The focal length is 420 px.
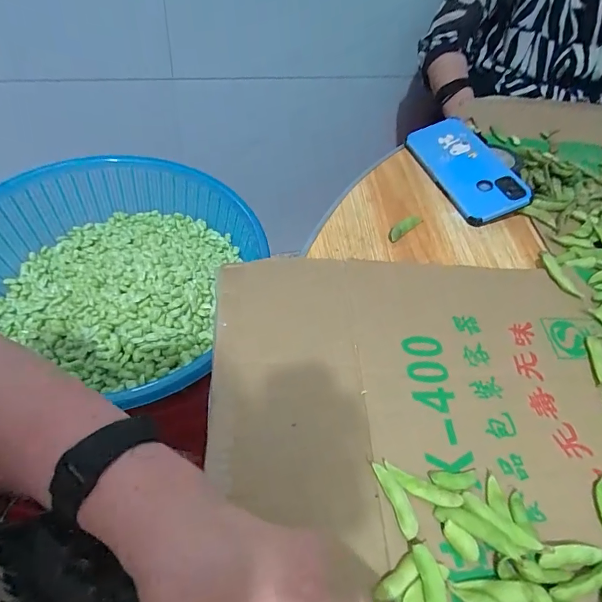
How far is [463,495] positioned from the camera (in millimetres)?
284

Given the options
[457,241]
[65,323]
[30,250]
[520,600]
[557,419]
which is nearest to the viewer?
[520,600]

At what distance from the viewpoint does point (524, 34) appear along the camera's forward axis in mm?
786

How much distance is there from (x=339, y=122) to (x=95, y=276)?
29.17 inches

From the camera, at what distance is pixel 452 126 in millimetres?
522

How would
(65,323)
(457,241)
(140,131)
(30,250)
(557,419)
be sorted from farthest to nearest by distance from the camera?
1. (140,131)
2. (30,250)
3. (65,323)
4. (457,241)
5. (557,419)

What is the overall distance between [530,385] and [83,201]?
0.66 m

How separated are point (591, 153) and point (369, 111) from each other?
574 mm

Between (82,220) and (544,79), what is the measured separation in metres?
0.88

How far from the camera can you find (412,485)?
0.931 feet

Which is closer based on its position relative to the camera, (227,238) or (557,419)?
(557,419)

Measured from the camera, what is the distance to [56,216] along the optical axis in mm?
643

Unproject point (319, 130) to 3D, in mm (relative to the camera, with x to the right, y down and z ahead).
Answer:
(47, -430, 1058)

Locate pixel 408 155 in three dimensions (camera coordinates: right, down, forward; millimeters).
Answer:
(130, -177, 513)

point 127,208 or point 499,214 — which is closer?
point 499,214

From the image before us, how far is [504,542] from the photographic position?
26.0 cm

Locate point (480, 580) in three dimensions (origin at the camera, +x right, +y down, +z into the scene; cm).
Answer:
(11.0, 17.1, 25.8)

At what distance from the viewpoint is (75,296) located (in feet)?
1.80

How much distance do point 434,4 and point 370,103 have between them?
0.25 m

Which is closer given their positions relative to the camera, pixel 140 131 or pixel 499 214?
pixel 499 214

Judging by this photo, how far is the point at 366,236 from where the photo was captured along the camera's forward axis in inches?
17.07

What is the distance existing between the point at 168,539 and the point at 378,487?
146mm

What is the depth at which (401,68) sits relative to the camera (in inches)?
36.72
